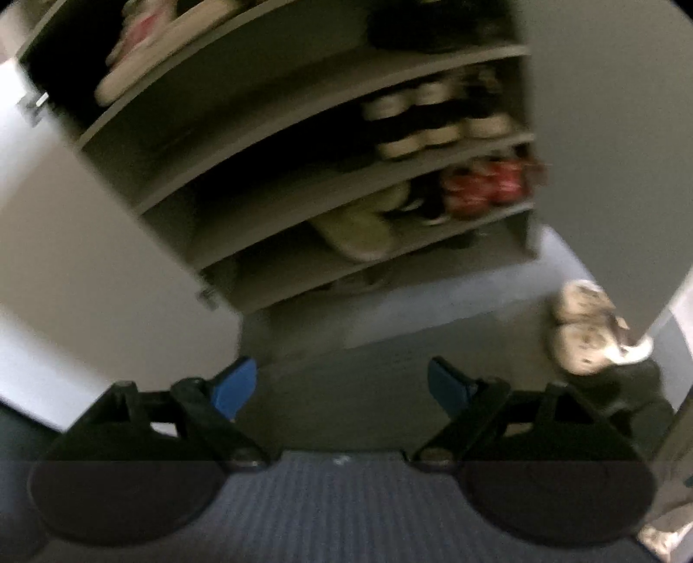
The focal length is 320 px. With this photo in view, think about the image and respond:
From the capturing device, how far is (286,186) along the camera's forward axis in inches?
23.33

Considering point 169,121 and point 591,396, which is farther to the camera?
point 169,121

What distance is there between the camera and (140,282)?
1.442 ft

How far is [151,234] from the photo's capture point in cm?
48.4

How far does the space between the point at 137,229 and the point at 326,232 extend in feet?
1.127

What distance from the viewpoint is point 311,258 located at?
0.647m

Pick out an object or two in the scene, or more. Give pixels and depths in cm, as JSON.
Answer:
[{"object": "cream clogs", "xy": [585, 334], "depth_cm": 50.7}]

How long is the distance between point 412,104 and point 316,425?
657mm

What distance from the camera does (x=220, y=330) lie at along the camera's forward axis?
0.596m

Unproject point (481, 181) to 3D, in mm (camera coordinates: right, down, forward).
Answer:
(263, -202, 572)

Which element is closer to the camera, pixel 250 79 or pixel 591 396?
pixel 591 396

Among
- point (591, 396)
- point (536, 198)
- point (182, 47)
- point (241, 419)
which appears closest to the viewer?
point (182, 47)

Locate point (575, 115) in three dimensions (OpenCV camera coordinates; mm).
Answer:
(342, -253, 342)

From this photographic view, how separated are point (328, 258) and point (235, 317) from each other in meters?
0.236

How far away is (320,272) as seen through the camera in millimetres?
619

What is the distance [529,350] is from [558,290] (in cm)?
15.8

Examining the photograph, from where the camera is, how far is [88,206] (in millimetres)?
361

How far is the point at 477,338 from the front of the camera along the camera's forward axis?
60.9 cm
